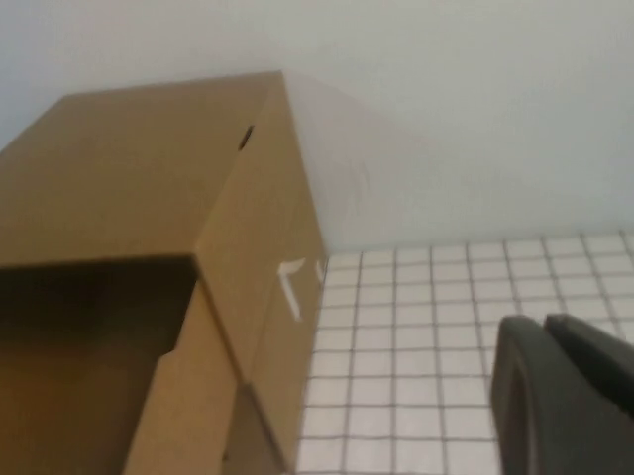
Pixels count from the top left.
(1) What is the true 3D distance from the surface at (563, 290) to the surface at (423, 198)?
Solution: about 203 millimetres
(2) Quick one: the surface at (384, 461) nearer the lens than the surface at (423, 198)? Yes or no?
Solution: yes
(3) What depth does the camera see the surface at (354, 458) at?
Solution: about 583 millimetres
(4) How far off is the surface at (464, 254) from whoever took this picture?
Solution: about 805 millimetres
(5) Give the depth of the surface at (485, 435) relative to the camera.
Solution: about 575 millimetres
